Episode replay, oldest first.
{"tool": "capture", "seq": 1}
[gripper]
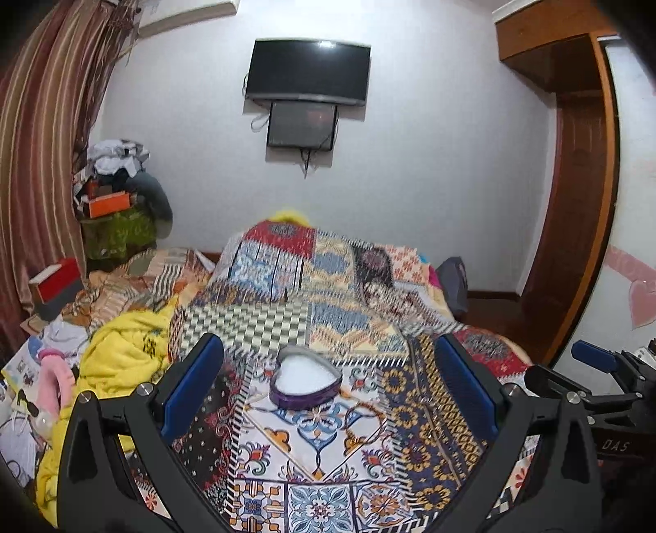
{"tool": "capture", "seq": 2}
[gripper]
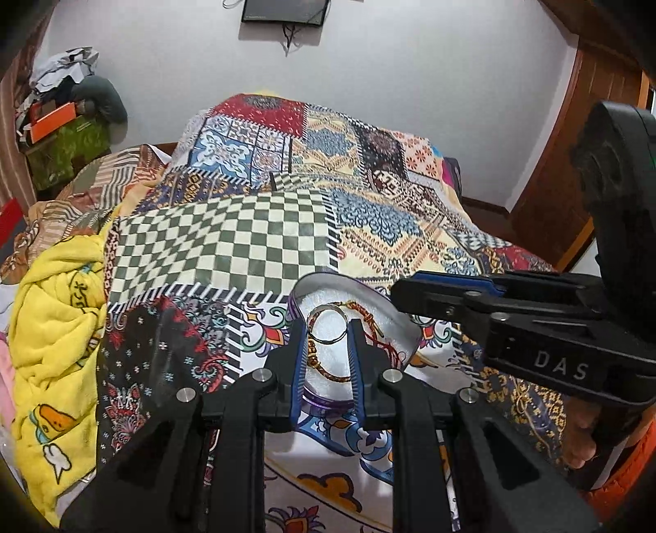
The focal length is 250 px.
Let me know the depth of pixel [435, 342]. 211 mm
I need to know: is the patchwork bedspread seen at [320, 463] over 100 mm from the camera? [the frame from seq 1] Yes
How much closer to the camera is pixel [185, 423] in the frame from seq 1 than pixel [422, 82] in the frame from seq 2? 1033 mm
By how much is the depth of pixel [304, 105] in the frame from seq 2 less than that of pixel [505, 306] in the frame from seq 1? 1212 mm
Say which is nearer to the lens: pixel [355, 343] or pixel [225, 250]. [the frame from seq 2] Pixel [355, 343]
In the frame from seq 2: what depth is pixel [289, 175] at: 425 mm
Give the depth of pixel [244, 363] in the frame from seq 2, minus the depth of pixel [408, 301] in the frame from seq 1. -620 mm
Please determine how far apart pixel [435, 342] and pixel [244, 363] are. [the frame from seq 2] 166 mm
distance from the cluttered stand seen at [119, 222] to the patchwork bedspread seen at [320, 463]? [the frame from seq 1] 1594 mm
